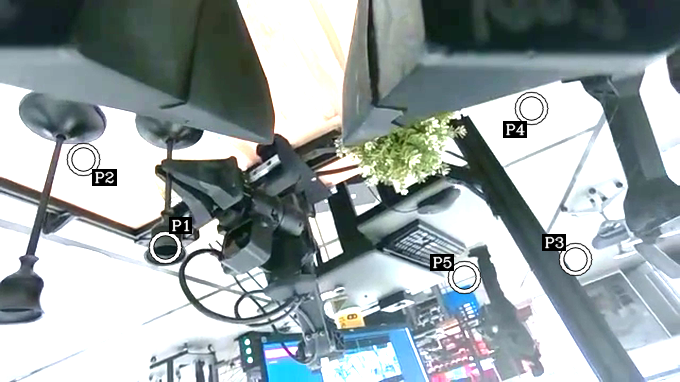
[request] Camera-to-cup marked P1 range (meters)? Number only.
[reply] 0.40
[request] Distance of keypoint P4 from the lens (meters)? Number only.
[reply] 2.39
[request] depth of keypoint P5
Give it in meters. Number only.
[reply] 4.48
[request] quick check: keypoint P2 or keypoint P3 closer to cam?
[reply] keypoint P2
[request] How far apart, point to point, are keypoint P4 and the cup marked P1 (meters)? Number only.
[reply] 2.61
